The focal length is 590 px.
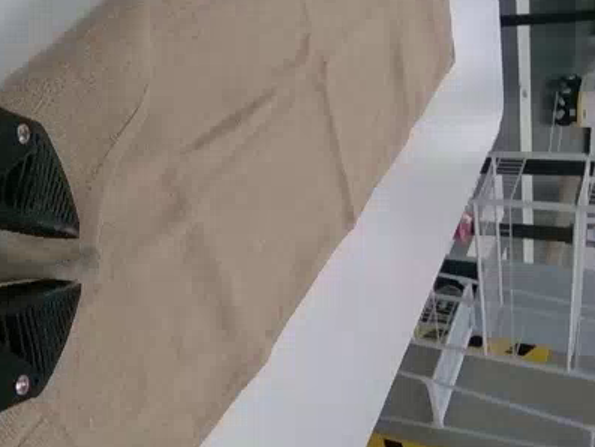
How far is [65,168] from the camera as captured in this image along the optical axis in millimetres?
301

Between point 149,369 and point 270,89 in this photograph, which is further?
point 270,89

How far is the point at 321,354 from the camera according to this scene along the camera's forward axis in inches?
21.91

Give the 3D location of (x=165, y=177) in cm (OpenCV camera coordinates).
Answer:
(-8.0, -2.8, 35.9)

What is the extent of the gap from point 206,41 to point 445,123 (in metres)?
0.540

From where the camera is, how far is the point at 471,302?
7.780ft

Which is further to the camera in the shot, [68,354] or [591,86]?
[591,86]

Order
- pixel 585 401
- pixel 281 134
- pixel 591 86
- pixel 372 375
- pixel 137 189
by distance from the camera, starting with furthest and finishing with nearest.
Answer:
pixel 591 86, pixel 585 401, pixel 372 375, pixel 281 134, pixel 137 189

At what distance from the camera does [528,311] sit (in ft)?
8.704

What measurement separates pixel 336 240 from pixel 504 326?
234.5 centimetres

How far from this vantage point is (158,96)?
1.163 feet

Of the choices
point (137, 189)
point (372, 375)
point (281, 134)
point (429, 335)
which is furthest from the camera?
point (429, 335)

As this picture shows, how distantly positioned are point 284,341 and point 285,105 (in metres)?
0.194

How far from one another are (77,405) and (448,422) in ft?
7.628

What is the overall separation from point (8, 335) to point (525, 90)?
20.358 feet

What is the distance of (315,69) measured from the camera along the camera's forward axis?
51.0cm

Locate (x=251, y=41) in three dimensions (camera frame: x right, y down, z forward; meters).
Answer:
(-0.034, -0.130, 0.429)

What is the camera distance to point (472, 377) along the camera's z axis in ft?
8.374

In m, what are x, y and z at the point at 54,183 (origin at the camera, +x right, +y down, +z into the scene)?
(-0.102, -0.017, 0.246)

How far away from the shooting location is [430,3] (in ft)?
2.478

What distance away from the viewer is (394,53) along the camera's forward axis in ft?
2.183

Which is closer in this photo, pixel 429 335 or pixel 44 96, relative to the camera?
pixel 44 96

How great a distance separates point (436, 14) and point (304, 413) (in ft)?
1.739
